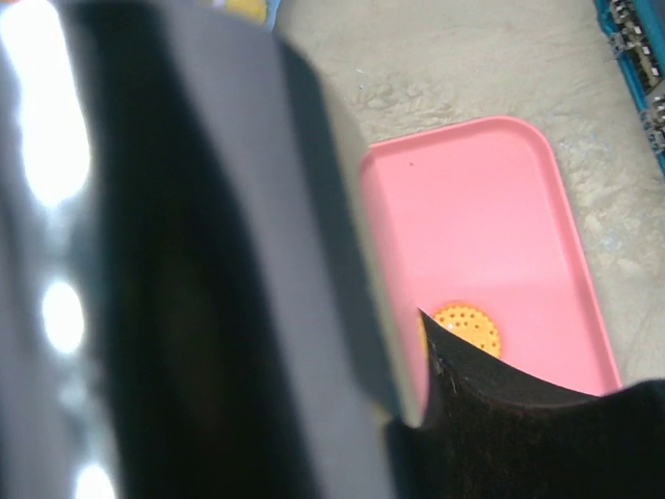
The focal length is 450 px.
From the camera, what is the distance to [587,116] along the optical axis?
299mm

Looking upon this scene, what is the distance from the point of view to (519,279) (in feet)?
0.93

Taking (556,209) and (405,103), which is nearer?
(556,209)

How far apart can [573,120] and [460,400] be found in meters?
0.28

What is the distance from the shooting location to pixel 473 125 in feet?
0.98

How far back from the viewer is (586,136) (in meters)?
0.30

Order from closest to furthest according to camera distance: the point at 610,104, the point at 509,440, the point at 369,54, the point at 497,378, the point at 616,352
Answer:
the point at 509,440 → the point at 497,378 → the point at 616,352 → the point at 610,104 → the point at 369,54

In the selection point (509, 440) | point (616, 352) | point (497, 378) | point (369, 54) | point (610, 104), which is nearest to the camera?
point (509, 440)

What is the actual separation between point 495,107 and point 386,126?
7.4 cm

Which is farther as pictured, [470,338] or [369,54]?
[369,54]

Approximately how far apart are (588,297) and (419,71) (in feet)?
0.62

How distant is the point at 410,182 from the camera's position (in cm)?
30.7

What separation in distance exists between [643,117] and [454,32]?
0.445ft

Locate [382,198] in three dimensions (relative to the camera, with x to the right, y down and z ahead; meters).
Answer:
(0.034, -0.035, 0.307)

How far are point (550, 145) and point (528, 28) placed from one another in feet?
0.28

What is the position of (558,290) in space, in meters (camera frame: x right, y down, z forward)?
(0.138, 0.025, 0.279)

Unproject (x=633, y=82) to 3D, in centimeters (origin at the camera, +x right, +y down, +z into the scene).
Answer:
(19.1, -10.6, 29.1)

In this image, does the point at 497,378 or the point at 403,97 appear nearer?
the point at 497,378

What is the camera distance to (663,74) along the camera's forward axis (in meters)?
0.26

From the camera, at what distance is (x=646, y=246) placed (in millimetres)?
279

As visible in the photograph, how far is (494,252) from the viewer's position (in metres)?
0.29

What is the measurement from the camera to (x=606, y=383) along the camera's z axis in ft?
0.86

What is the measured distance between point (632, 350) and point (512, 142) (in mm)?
146
